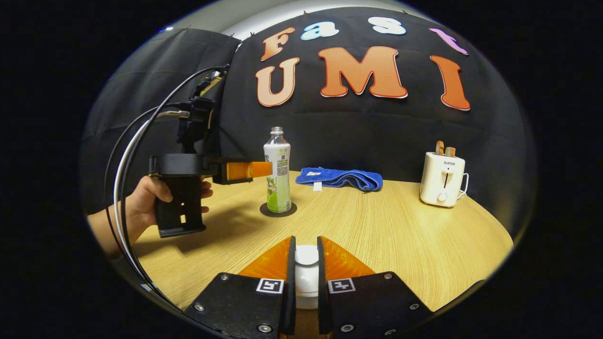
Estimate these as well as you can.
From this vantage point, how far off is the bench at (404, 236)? 220 mm
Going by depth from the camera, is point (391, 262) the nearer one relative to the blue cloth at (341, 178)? yes
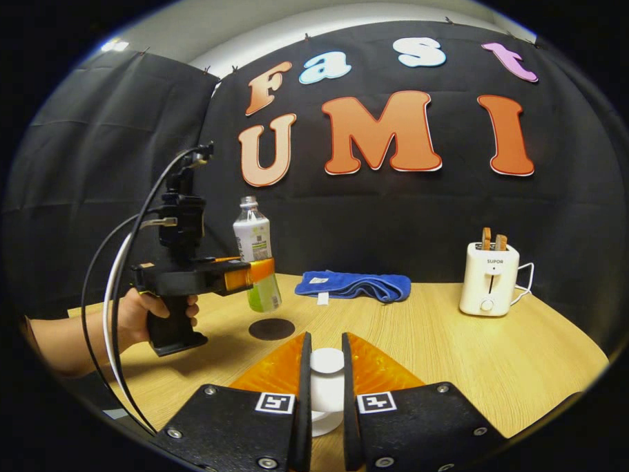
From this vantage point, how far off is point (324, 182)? 693 mm
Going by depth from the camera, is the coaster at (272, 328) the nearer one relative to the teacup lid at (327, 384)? no
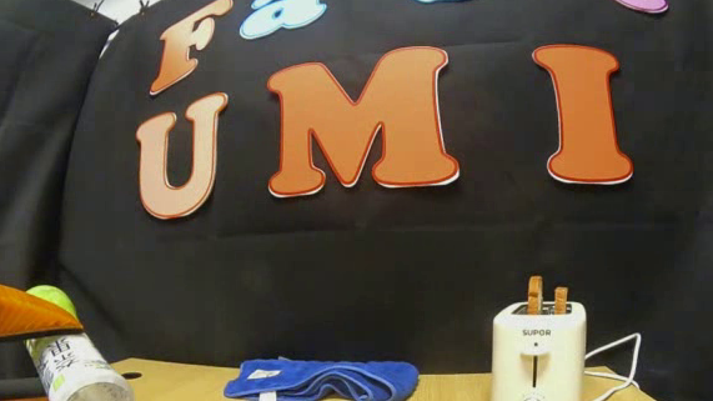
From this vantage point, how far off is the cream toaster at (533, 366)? 392 mm
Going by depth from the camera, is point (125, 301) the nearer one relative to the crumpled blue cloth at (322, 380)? no
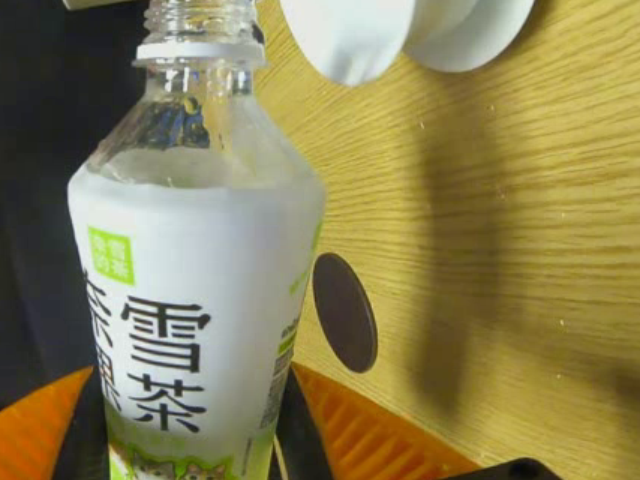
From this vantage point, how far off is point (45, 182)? 511 mm
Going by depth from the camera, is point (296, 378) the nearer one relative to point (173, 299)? no
